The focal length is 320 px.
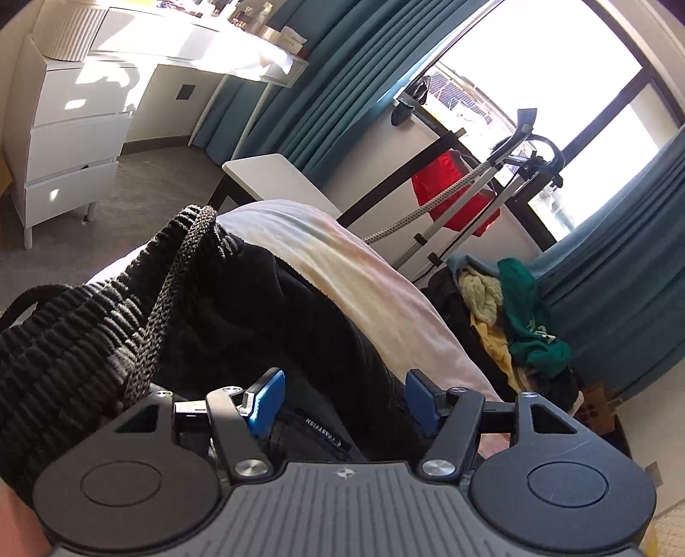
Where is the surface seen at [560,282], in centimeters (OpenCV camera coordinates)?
(109.0, -7.9, 137.6)

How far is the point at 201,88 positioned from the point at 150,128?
337 millimetres

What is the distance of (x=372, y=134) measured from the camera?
1.45 m

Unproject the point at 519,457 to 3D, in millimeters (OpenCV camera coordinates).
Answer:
(39, 36, 58)

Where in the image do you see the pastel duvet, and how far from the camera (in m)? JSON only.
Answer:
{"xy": [342, 266], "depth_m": 0.421}

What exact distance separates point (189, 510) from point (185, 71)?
168.6 cm

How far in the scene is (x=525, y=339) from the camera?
126.9cm

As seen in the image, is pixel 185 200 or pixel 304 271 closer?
pixel 304 271

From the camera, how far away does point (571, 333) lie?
4.741 feet

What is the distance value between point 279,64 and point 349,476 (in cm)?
143.6

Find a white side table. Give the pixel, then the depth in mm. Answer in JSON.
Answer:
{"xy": [278, 175], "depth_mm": 1059}

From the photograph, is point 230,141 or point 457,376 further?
point 230,141

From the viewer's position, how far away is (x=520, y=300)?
4.287 feet

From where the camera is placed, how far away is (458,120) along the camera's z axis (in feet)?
4.82

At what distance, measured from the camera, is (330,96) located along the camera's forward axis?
4.358ft

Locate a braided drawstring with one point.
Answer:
(171,291)

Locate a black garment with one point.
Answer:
[240, 309]

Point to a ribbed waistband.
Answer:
(64,325)

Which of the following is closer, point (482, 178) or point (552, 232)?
point (482, 178)

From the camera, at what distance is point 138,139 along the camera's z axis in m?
1.19

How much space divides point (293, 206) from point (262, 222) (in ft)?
0.32

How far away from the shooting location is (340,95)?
131.1 centimetres
